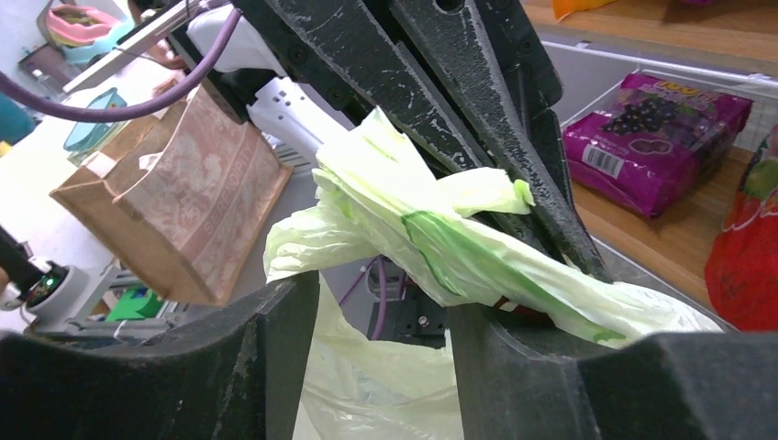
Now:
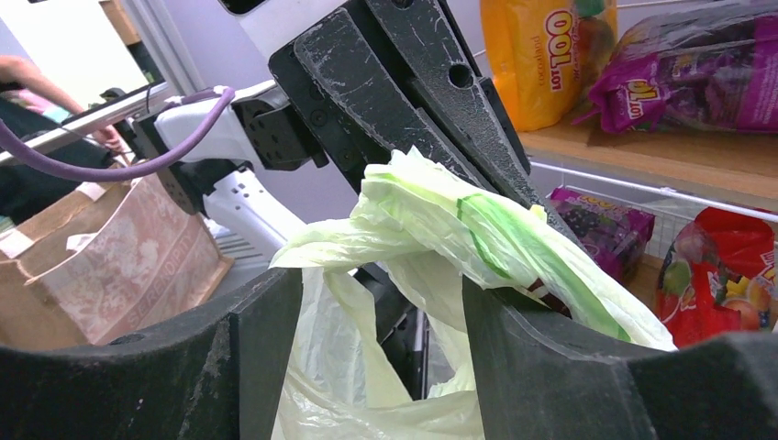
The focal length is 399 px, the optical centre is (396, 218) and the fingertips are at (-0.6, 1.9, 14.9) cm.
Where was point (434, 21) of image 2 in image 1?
out of view
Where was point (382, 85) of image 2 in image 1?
[353, 16]
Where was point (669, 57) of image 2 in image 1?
out of view
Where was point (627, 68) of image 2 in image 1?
out of view
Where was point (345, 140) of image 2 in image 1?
[331, 78]
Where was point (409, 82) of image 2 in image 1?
[388, 9]
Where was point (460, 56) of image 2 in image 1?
out of view
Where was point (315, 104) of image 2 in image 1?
[290, 38]
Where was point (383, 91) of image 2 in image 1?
[355, 23]
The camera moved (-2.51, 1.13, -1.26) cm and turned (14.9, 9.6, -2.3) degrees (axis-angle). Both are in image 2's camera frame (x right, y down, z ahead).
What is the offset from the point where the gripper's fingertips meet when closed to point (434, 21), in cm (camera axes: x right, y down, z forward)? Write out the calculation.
Same point in image 1: out of view, so can't triangulate
Depth by eye ≈ 13.0 cm
Right of the camera = (x − centre x) × depth ÷ focal length = (434 − 396) × 13.0 ÷ 399 = 1.2 cm
Down from the camera = (y − centre y) × depth ÷ focal length = (21 − 218) × 13.0 ÷ 399 = -6.4 cm
From the fingertips = (right, down, depth) − fingertips = (1.2, -6.4, 13.0) − (-0.6, 1.9, 14.9) = (1.8, -8.3, -1.9) cm
Between the fingers? no
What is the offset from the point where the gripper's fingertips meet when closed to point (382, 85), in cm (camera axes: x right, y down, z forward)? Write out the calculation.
Same point in image 1: (353, 16)
Lens distortion: small
Without the rotation = (353, 16) rotated by (-14.9, -9.6, 2.3) degrees = (296, 127)
Shift in x = 296 − 382 = -86 px
Pixels from centre = 296 − 396 = -100 px
Depth = (focal length × move right − pixels from centre × move ahead) ÷ shift = (399 × (-2.51) − (-100) × (-1.26)) ÷ (-86) = (-1001.49 − 126) ÷ (-86) = -1127.49 ÷ (-86) = 13.1 cm
Right of the camera = (x − centre x) × depth ÷ focal length = (382 − 396) × 13.1 ÷ 399 = -0.5 cm
Down from the camera = (y − centre y) × depth ÷ focal length = (85 − 218) × 13.1 ÷ 399 = -4.4 cm
From the fingertips = (right, down, depth) − fingertips = (-0.5, -4.4, 13.1) − (-0.6, 1.9, 14.9) = (0.1, -6.3, -1.8) cm
Between the fingers? no
